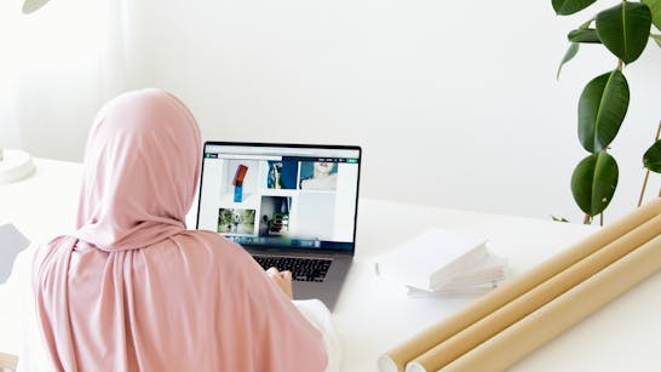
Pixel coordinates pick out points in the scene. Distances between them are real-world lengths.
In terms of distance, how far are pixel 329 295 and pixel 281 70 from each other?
66.6 inches

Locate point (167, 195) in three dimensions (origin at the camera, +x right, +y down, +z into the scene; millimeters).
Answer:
(-265, 16, 1646)

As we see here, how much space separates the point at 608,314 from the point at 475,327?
1.02 feet

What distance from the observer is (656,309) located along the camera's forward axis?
2005 mm

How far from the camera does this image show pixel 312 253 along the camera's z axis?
223 cm

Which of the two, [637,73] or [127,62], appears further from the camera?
[127,62]

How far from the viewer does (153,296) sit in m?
1.59

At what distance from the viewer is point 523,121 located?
133 inches

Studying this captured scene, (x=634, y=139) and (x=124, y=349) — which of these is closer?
(x=124, y=349)

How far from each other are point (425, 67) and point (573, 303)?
1.62m

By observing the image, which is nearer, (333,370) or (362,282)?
(333,370)

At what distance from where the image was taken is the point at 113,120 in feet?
5.33

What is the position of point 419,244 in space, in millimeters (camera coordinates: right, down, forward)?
(190, 124, 2170)

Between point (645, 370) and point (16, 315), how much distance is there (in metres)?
1.21

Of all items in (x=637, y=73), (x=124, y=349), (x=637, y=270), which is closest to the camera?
(x=124, y=349)

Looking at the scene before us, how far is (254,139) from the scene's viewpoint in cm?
380

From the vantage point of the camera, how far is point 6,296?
2.09 meters

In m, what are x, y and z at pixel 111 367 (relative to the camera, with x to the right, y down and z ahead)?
(-0.35, 0.29, 1.63)

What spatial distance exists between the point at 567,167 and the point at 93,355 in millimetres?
2157

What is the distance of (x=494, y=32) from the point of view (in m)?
3.30

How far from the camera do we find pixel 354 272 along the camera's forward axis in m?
2.17

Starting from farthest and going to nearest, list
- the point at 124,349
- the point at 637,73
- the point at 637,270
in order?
the point at 637,73 > the point at 637,270 > the point at 124,349

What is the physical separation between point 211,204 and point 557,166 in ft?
5.10
